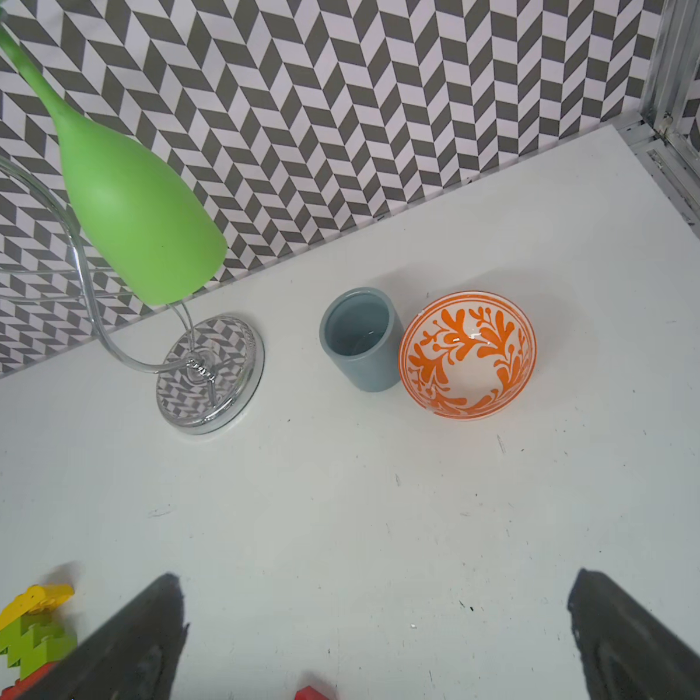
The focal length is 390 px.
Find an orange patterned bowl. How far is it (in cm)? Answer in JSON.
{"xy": [465, 354], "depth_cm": 35.3}
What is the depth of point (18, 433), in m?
0.572
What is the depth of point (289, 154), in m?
0.465
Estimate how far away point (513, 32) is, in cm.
39.8
